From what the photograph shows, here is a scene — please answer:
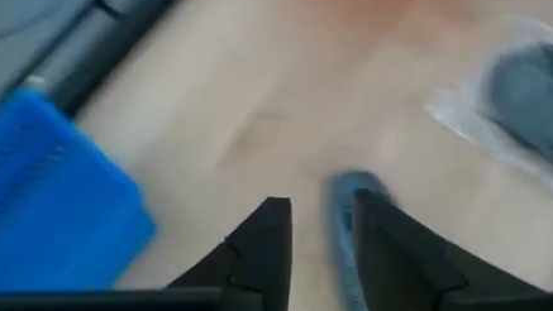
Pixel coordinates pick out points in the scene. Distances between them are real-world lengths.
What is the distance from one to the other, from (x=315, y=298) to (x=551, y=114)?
0.550ft

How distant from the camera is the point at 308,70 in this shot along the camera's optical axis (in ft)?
0.90

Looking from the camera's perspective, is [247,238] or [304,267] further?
[304,267]

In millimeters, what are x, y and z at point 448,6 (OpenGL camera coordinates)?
(118, 102, -273)

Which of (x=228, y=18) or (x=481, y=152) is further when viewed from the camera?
(x=228, y=18)

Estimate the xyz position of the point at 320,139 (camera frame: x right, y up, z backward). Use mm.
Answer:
(27, 10, -254)

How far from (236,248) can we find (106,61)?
0.27m

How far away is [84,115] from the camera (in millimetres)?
295

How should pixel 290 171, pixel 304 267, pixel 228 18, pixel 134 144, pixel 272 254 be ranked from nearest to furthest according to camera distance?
pixel 272 254
pixel 304 267
pixel 290 171
pixel 134 144
pixel 228 18

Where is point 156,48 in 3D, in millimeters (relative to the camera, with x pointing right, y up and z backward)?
(-91, 81, -307)

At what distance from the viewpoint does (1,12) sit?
5.662 ft

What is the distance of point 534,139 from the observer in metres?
0.23

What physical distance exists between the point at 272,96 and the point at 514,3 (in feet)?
0.57

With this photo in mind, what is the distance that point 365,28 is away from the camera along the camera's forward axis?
279 millimetres

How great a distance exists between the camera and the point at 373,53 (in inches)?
10.62

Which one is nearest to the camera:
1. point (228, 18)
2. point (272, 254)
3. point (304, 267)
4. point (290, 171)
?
point (272, 254)

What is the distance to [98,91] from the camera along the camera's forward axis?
30.1 cm

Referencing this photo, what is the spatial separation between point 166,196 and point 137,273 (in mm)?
48

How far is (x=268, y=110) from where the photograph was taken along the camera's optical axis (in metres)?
0.27

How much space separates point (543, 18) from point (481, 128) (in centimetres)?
9.2

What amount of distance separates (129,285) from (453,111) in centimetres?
21.7

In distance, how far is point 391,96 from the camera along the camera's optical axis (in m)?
0.26

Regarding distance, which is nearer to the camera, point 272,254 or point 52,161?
point 272,254
